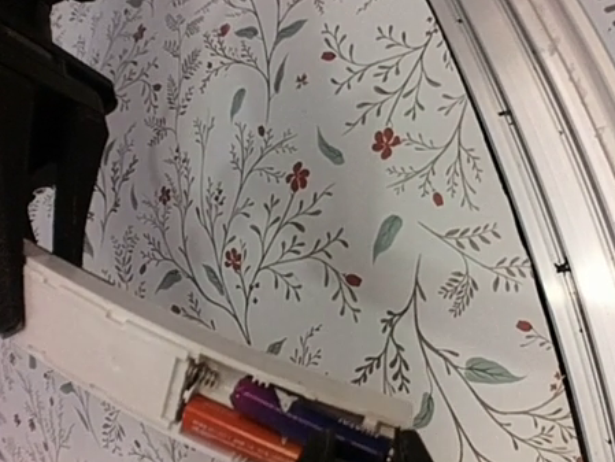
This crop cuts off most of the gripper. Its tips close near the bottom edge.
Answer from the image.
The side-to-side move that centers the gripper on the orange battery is 3.9 centimeters left.
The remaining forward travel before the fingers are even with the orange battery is 1.2 centimeters.
